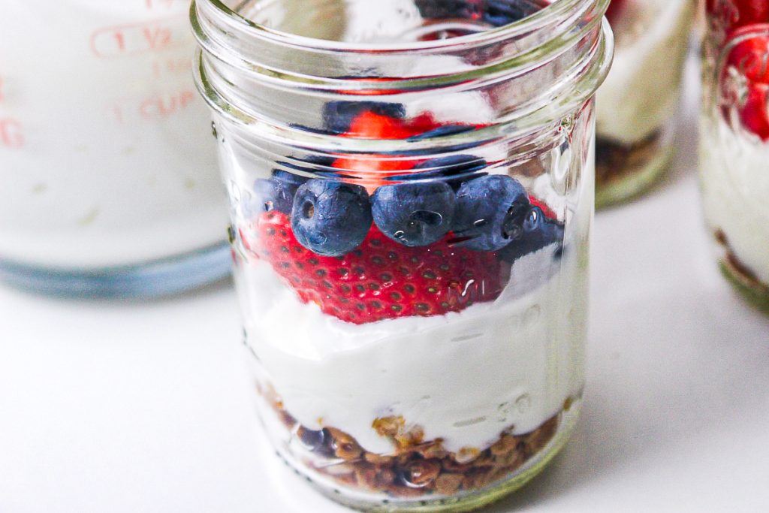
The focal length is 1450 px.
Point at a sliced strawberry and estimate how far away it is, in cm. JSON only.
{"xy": [380, 276], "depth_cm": 27.6}
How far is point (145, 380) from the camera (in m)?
0.352
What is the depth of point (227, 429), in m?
0.336
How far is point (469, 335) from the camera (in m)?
0.280
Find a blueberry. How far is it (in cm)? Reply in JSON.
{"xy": [353, 110], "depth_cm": 26.9}
